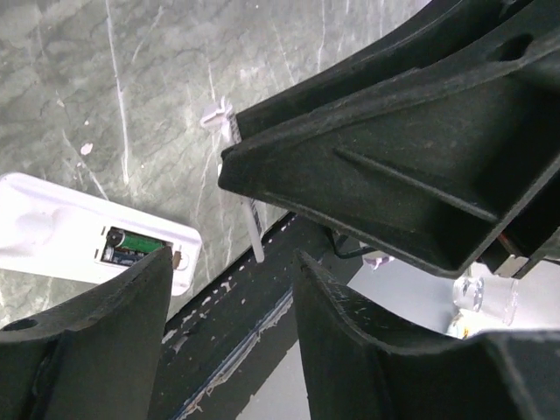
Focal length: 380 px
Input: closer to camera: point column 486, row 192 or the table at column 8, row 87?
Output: point column 486, row 192
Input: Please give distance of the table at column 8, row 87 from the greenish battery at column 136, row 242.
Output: about 10.8 cm
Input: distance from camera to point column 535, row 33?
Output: about 8.9 cm
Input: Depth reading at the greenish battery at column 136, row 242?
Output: about 22.5 cm
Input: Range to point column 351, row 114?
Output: about 10.3 cm
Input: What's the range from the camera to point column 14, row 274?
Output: about 19.1 cm
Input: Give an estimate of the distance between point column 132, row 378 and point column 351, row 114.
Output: about 9.1 cm
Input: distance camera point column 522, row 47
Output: about 9.2 cm
